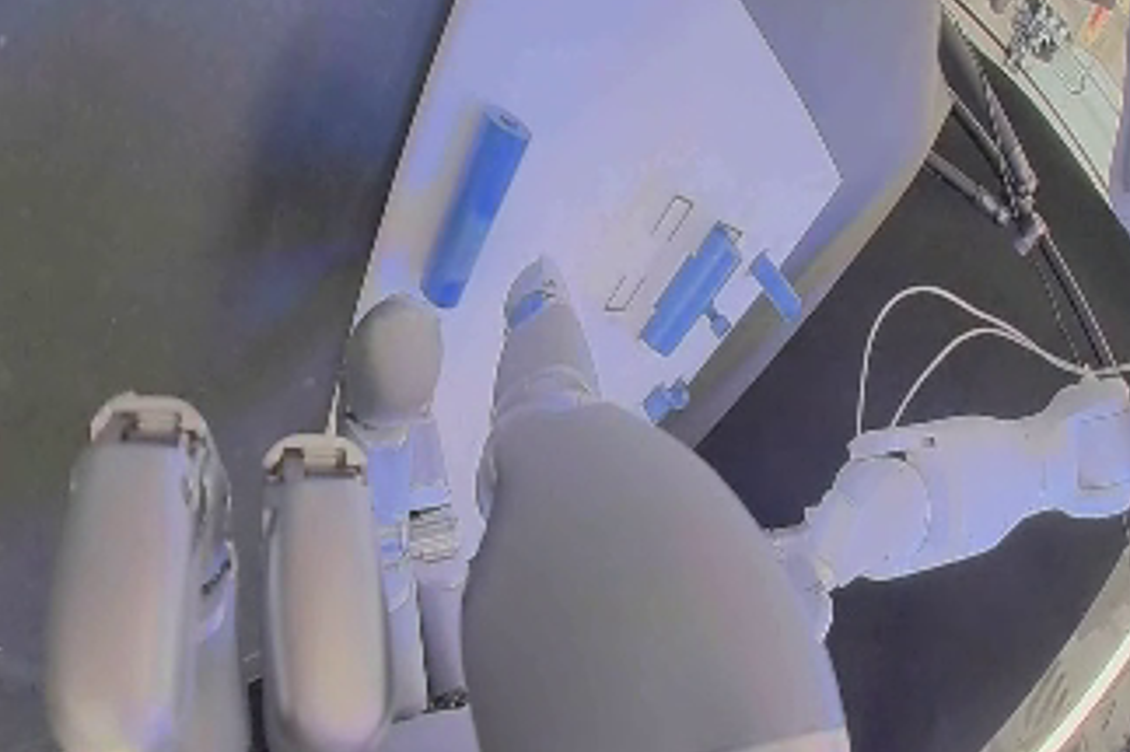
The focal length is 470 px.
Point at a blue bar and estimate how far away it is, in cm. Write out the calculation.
Position in the image: (715, 260)
Edge pixels: (652, 348), (729, 239)
Apparent size = sqrt((729 - 652)^2 + (348 - 239)^2) = 133 px
Real size ≈ 6.0 cm
Depth = focal length * real size / apparent size = 470 * 6.0 / 133 = 21.2 cm
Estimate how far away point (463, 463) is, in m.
0.265
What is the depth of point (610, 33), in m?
0.121
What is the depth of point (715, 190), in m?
0.216
